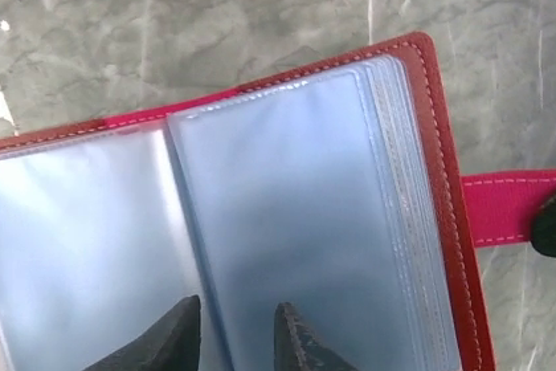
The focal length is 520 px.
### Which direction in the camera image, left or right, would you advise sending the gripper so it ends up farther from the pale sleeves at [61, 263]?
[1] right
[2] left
[1]

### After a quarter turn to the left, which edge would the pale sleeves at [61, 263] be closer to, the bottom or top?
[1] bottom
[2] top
[1]

